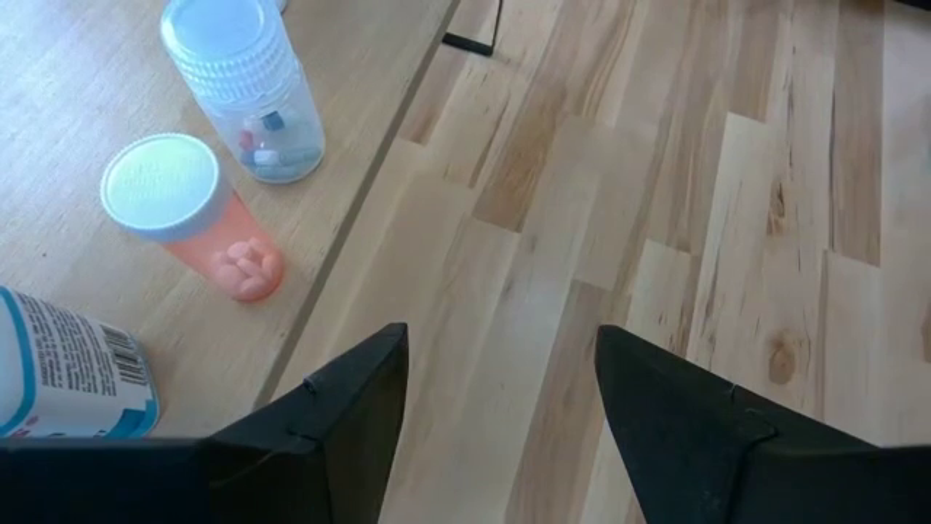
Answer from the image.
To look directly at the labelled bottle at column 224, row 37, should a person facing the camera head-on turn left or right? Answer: Right.
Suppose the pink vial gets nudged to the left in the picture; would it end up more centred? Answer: No.
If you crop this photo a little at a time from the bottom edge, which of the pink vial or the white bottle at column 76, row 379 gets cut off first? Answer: The white bottle.
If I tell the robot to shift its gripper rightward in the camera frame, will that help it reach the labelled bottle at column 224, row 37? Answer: No.
